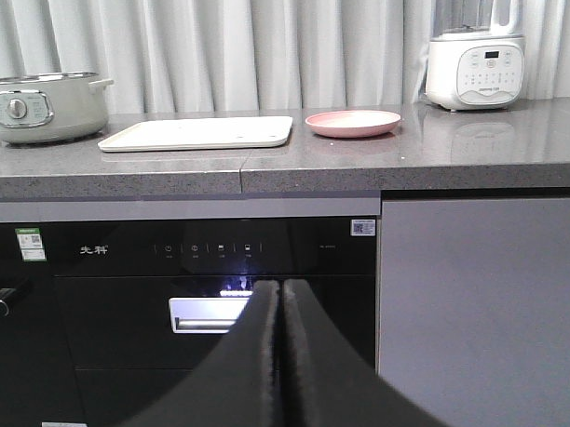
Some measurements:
(1) How much distance separates the camera from the spot at pixel <262, 17>?
A. 252 centimeters
B. 126 centimeters
C. 1008 centimeters
D. 504 centimeters
Solution: B
(2) what is distance of the spot at pixel <120, 211> to the camera
A. 361 centimeters
B. 218 centimeters
C. 80 centimeters
D. 132 centimeters
Solution: C
(3) How far is the spot at pixel <367, 354> from where the picture was taken?
A. 88 centimeters
B. 48 centimeters
C. 26 centimeters
Solution: A
(4) Check: the spot at pixel <454, 167> nearer than 100 centimeters to camera?
A. No
B. Yes
Solution: B
(5) Using depth, how far is the spot at pixel <454, 167> from the spot at pixel <262, 17>?
A. 79 centimeters
B. 39 centimeters
C. 55 centimeters
D. 27 centimeters
Solution: A
(6) please estimate depth for the spot at pixel <184, 128>
A. 24 centimeters
B. 108 centimeters
C. 50 centimeters
Solution: B
